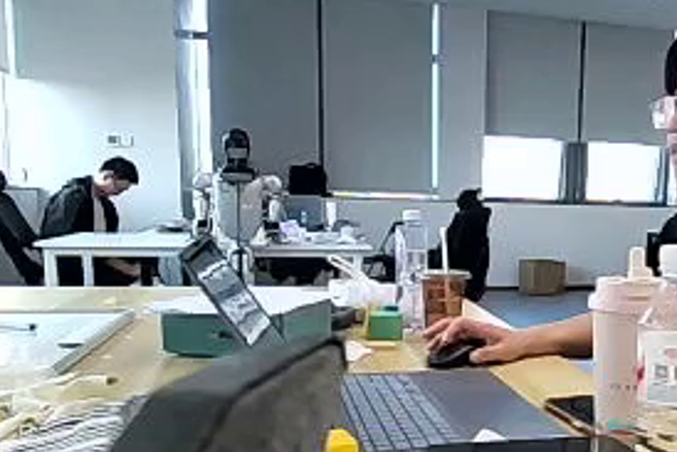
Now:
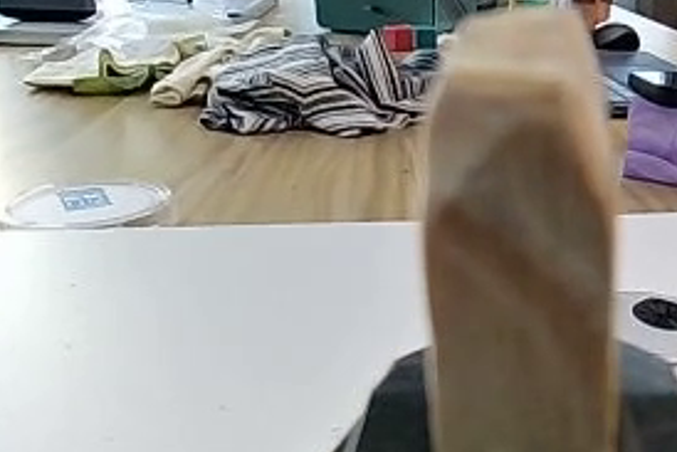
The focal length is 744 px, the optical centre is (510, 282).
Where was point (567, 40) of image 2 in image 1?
moved
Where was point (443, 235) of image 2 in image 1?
moved
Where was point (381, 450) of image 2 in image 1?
on the gripper
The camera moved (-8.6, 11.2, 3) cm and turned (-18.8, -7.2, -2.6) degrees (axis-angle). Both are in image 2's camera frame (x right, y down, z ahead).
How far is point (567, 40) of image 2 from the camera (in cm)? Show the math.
Match in image 1: it moved, so can't triangulate
Depth by eye ≈ 6.2 cm
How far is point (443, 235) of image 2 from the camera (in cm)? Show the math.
Match in image 1: it moved, so can't triangulate
Depth by eye ≈ 5.5 cm
